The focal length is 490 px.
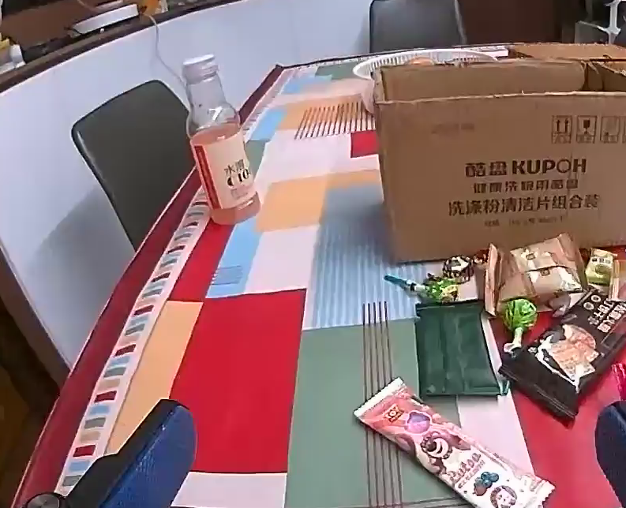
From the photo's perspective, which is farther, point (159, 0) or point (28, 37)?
point (159, 0)

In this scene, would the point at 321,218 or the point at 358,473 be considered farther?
the point at 321,218

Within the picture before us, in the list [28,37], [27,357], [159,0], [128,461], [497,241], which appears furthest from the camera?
[159,0]

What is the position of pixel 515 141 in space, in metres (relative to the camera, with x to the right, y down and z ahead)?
(0.156, -0.090, 0.350)

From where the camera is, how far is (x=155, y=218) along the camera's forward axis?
3.210ft

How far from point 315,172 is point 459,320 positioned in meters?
0.36

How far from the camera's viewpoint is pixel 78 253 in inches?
45.61

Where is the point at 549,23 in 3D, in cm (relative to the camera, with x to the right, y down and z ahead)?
(129.4, -134.4, 230.6)

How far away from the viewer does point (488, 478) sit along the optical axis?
236 millimetres

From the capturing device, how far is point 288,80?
47.40 inches

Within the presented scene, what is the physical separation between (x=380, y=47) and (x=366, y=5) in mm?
352

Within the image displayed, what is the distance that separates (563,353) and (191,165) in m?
0.98

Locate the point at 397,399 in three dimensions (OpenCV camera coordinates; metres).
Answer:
(0.053, 0.094, 0.300)

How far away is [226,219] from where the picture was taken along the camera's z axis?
0.57 meters

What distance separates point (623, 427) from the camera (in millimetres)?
85

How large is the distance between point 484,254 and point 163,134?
2.862 ft

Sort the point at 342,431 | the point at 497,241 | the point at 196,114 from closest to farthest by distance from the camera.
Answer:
the point at 342,431 → the point at 497,241 → the point at 196,114

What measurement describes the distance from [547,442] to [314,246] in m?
0.30

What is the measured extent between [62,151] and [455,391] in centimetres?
115.9

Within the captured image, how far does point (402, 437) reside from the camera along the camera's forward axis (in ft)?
0.90

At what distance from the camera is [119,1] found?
5.469 feet

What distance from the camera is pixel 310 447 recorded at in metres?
0.29

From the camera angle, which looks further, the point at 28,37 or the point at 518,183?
the point at 28,37
